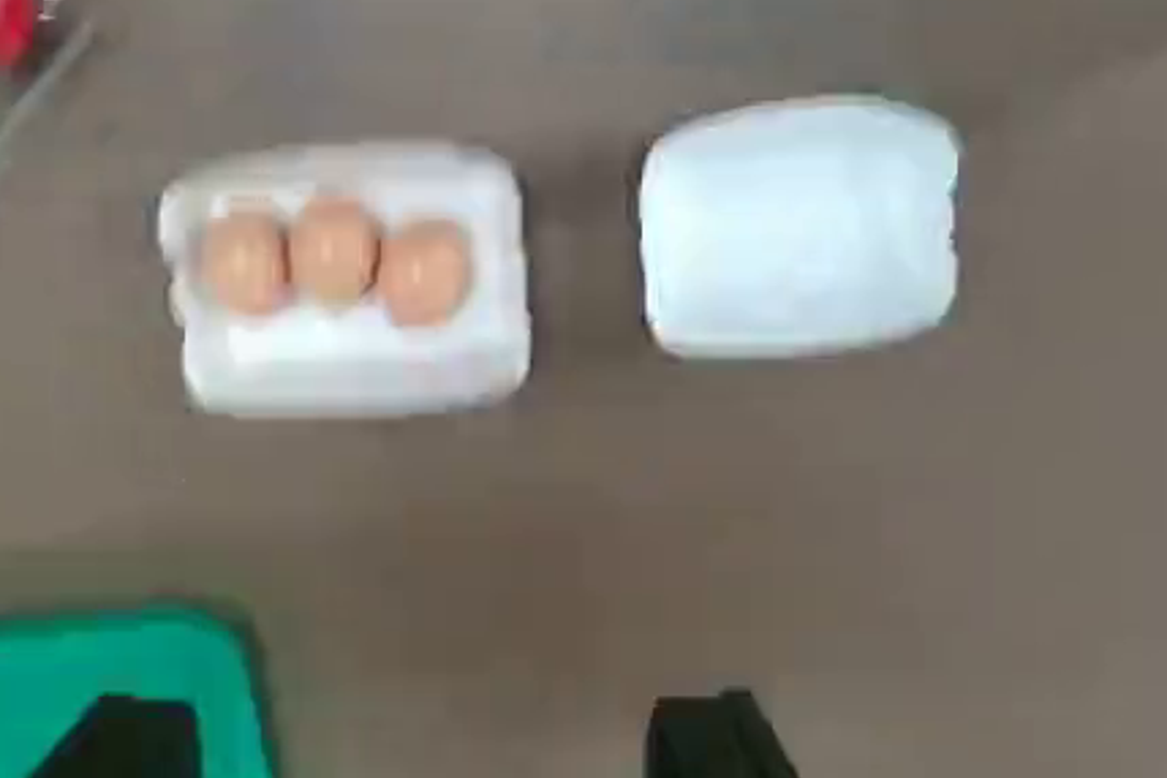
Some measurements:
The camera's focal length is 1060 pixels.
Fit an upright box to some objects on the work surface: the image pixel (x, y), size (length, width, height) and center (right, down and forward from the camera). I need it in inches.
white egg carton: [825, 224], [5.7, 4.7, 1.4], [3.9, -3.0, 20.3] in
white egg carton: [306, 360], [6.9, 5.2, 1.0], [-4.6, -2.1, 20.2] in

